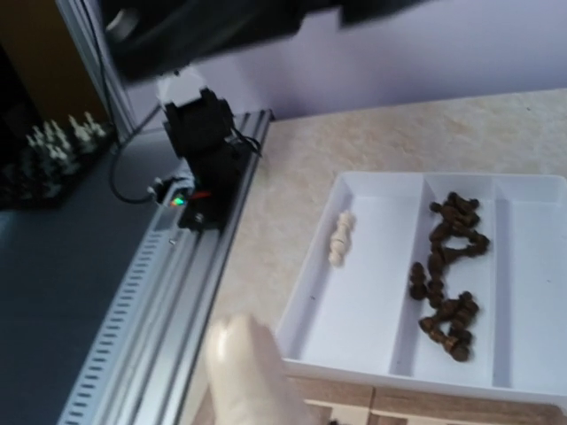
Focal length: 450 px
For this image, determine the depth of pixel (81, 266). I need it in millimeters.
594

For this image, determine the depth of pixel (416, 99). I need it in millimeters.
754

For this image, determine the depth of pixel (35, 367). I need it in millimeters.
468

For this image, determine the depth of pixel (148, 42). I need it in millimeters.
125

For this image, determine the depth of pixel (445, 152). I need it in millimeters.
596

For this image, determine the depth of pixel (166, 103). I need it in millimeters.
534

